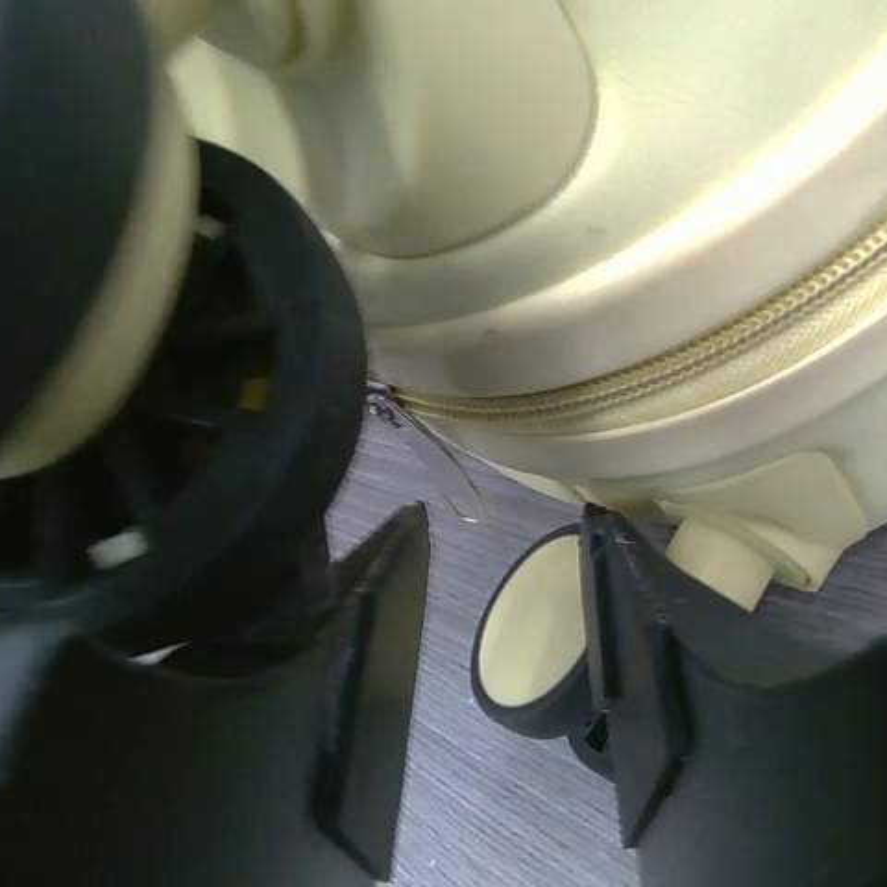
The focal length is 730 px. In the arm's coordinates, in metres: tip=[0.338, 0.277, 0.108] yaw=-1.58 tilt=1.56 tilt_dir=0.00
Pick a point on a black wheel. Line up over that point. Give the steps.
Black wheel: at (531, 688)
Going straight down, the gripper lands at: (584, 595)
Error right in the image: about -0.016 m
Error up in the image: about -0.019 m
Image right, in the arm's axes = (cos(yaw), sin(yaw)) = (cos(-1.58), sin(-1.58)) = (-0.009, -1.000)
Image up, in the arm's axes = (-sin(yaw), cos(yaw)) = (1.000, -0.009)
Move = error right * image right + error up * image up = -0.016 * (-0.009, -1.000) + (-0.019) * (1.000, -0.009) = (-0.019, 0.016) m
New position = tip + move = (0.338, 0.277) + (-0.019, 0.016) = (0.319, 0.293) m
Distance to move = sqrt((-0.019)^2 + 0.016^2) = 0.025 m
Lined up to begin with (within 0.02 m)? 0.025 >= 0.02, so no
